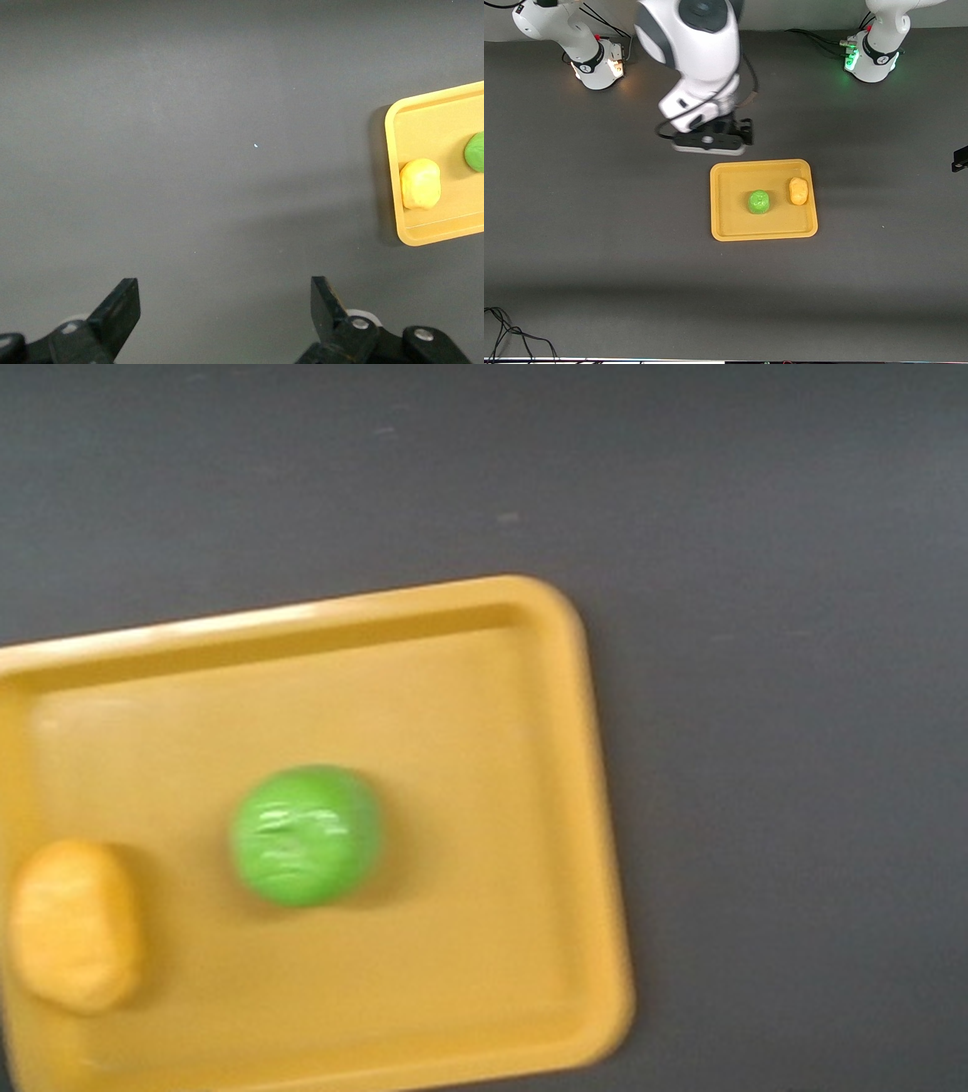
<question>how far away is the tray at (x=464, y=690) from the camera in this shot</question>
<answer>53.5 centimetres</answer>
<question>Please tell me the depth of the spot at pixel (x=556, y=577) as seen from the camera.</question>
<answer>53.3 centimetres</answer>
<question>Please report the distance between the lens and the spot at pixel (x=261, y=524).</question>
<answer>54.2 centimetres</answer>
<question>Find the distance between the spot at pixel (x=719, y=1023) and the camera.</question>
<answer>52.8 centimetres</answer>
<question>how far away is the spot at pixel (x=144, y=443) from the camera in this shot</question>
<answer>54.5 centimetres</answer>
<question>The spot at pixel (x=914, y=1076) — depth?</question>
<answer>52.2 centimetres</answer>
<question>The spot at pixel (x=128, y=796) — depth?</question>
<answer>54.4 centimetres</answer>
